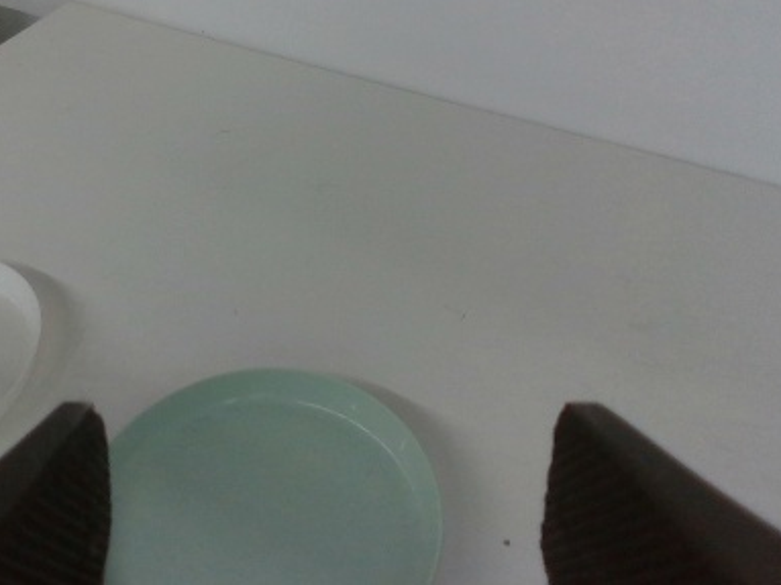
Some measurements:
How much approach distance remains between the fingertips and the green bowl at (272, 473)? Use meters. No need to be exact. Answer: It's 0.32 meters.
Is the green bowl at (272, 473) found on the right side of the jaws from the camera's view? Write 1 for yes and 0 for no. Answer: 0
